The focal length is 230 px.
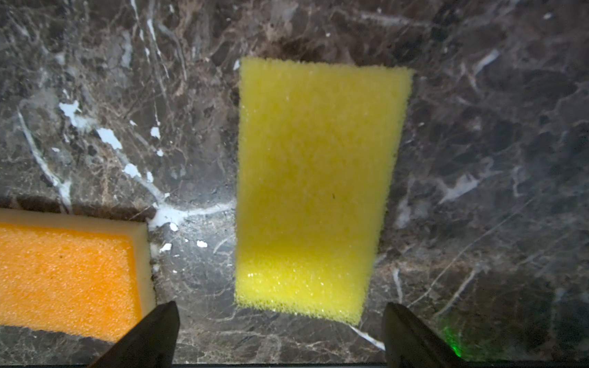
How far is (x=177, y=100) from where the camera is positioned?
11.8 cm

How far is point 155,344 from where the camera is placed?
0.244ft

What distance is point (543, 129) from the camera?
0.381 feet

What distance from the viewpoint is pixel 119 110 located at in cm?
12.0

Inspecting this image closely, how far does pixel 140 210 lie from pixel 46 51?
91 mm

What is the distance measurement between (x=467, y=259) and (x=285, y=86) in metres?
0.13

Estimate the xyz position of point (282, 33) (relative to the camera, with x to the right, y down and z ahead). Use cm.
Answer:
(-0.6, -6.6, 10.8)

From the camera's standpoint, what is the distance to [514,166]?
0.12m

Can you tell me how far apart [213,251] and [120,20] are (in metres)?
0.12

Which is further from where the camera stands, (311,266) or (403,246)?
(403,246)

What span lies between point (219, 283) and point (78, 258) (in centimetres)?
8.0

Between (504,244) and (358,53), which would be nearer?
(358,53)

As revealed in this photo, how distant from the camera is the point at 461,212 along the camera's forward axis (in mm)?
128

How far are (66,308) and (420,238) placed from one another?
0.702ft

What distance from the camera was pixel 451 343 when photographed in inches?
5.93

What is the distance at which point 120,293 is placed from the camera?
12.8cm

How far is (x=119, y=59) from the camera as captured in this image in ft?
0.37

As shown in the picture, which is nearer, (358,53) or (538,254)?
(358,53)

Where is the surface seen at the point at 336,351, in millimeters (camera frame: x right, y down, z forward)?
(27, 105, 157)

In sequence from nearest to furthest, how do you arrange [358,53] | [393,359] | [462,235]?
1. [393,359]
2. [358,53]
3. [462,235]

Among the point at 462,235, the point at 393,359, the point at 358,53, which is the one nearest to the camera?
the point at 393,359

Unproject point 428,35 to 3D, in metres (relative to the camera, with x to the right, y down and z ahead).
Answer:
(0.059, -0.062, 0.107)

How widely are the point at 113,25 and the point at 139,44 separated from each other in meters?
0.01
